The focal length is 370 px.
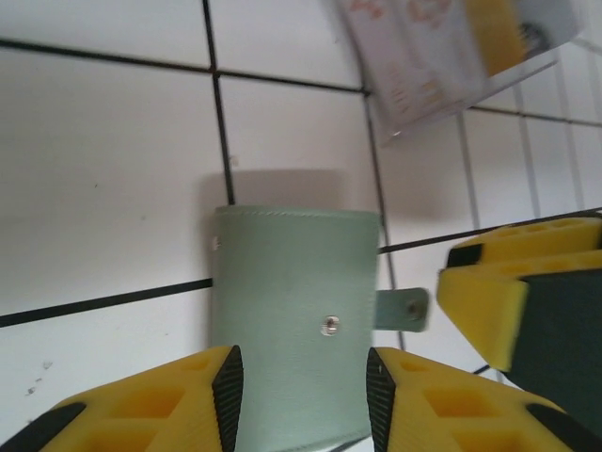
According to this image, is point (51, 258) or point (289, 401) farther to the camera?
point (289, 401)

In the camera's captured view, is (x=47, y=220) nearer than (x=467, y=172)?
Yes

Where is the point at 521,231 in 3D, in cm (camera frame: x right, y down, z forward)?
(10.4, 0.1, 17.2)

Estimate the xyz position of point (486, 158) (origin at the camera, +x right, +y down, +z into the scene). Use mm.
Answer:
(155, -57, 305)

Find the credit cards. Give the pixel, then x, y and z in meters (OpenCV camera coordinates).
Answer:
(451, 47), at (0.088, -0.104, 0.212)

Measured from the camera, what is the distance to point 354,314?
0.174 metres

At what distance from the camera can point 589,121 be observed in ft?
1.429

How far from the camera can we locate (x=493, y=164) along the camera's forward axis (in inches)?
12.22

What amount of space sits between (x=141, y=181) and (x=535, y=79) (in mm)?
392

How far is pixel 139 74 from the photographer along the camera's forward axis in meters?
0.161

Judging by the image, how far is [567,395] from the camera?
11.7 centimetres

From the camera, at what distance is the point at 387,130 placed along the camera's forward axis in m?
0.238

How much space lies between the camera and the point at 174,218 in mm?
163

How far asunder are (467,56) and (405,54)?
0.114 ft

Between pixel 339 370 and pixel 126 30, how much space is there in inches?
7.04

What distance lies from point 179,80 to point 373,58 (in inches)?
4.71

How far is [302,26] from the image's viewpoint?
0.699 ft

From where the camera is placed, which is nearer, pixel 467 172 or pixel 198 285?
pixel 198 285
